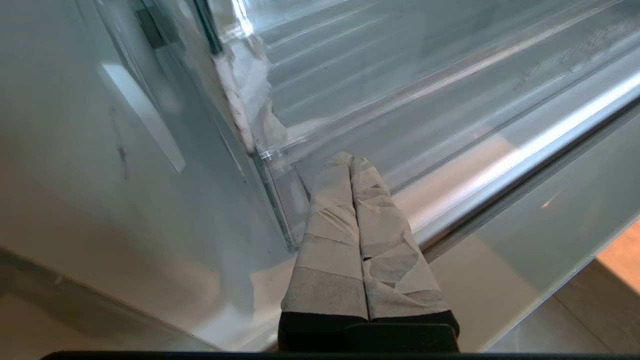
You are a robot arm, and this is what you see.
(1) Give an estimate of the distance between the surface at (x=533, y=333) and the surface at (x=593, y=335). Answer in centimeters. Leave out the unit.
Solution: 15.6
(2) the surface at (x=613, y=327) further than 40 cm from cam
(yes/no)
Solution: yes
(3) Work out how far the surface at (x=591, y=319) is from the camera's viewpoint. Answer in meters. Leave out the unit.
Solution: 0.924
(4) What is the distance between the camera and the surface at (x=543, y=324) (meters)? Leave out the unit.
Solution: 0.925
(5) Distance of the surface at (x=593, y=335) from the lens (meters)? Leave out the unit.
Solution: 0.901
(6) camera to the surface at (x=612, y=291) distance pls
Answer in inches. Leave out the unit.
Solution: 38.0
